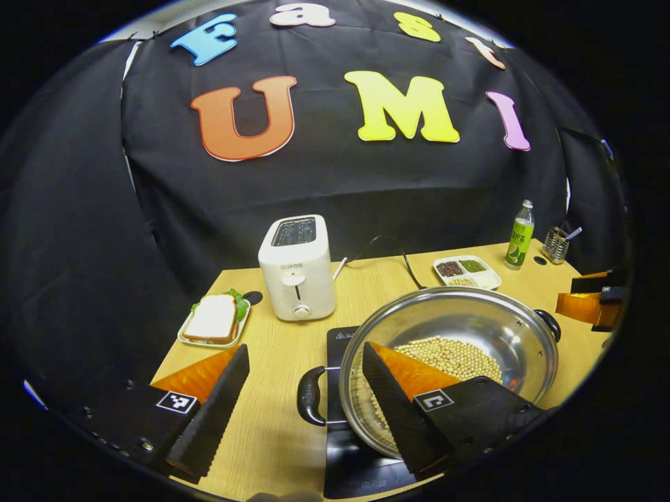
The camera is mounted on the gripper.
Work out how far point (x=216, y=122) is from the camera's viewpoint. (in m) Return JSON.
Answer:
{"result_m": 0.46}
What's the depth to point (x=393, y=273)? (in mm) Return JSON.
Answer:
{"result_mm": 519}
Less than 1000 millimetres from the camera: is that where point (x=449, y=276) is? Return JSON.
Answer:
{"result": true}
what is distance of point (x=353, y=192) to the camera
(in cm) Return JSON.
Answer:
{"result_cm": 58}
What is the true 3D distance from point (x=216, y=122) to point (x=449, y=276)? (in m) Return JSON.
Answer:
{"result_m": 0.76}
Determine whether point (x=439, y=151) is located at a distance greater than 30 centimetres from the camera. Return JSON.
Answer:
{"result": true}
